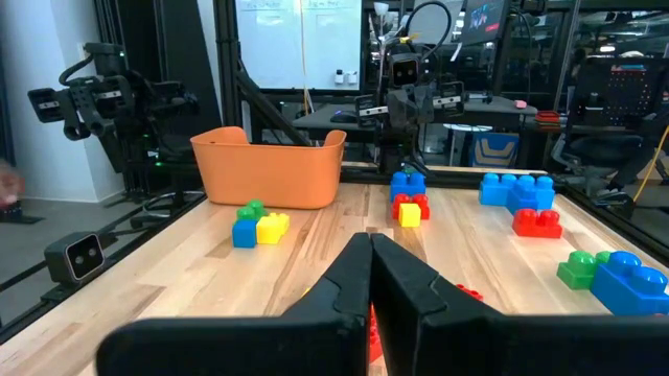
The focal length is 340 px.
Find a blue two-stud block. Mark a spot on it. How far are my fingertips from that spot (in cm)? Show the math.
Where the fingertips would meet: at (374, 246), depth ≈ 10.9 cm
Blue two-stud block: at (493, 188), depth ≈ 65.1 cm
Forward = object depth - fingertip depth = 65.1 - 10.9 = 54.2 cm
Right of the fingertips ≈ 28.3 cm
Down from the fingertips ≈ -1.9 cm
Straight-line distance = sqrt(forward^2 + right^2 + down^2) = sqrt(54.2^2 + 28.3^2 + (-1.9)^2) = 61.2 cm
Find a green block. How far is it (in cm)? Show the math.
Position in the image: (577, 269)
Edge pixels: (571, 288), (581, 251)
Apparent span = sqrt((581 - 571)^2 + (288 - 251)^2) = 38 px
Real span ≈ 4.7 cm
Depth = focal length * real span / apparent span = 340 * 4.7 / 38 = 42.1 cm
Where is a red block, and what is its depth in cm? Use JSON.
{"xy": [539, 226], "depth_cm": 52.5}
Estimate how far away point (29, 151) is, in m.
2.473
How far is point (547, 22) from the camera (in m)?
3.443
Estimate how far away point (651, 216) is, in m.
2.770
